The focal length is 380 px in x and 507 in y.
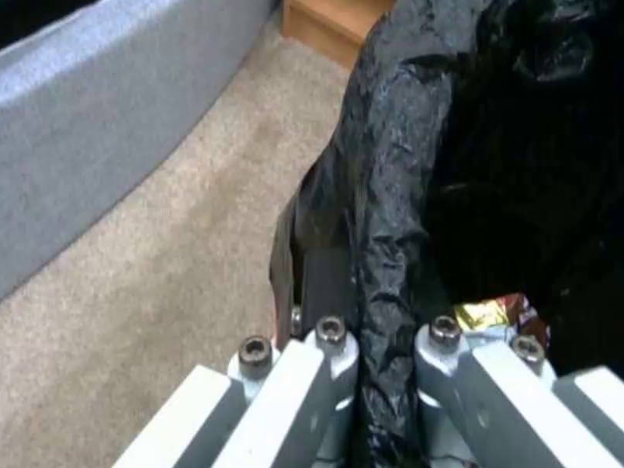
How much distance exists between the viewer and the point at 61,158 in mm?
429

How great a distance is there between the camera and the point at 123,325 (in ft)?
1.499

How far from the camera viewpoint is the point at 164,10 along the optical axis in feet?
1.523

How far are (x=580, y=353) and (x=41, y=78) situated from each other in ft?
1.584

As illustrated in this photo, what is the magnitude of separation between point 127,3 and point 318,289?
450 millimetres

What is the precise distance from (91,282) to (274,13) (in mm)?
542

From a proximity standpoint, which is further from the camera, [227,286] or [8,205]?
[227,286]

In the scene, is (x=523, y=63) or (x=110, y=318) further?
(x=110, y=318)

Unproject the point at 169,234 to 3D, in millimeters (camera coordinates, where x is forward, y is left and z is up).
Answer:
(526, 195, 0)

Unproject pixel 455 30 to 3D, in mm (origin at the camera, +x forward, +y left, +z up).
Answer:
(125, -48, 51)

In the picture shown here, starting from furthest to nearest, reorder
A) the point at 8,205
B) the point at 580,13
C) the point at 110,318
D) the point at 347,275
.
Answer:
the point at 110,318, the point at 8,205, the point at 580,13, the point at 347,275

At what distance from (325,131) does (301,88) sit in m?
0.095

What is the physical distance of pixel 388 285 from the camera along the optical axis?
9.9cm

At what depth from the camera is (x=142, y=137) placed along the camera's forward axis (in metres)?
0.519

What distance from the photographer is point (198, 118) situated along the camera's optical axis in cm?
61.6

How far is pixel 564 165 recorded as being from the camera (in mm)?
189

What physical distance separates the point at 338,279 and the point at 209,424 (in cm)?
4.8

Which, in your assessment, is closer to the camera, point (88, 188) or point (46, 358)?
point (46, 358)

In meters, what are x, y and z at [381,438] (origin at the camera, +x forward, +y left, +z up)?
(0.087, -0.016, -0.036)

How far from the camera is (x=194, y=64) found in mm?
557

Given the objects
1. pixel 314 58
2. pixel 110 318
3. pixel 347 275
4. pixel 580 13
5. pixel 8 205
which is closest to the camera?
pixel 347 275

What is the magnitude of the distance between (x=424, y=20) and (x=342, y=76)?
64.9cm

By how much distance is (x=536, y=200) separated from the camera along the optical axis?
0.666 feet
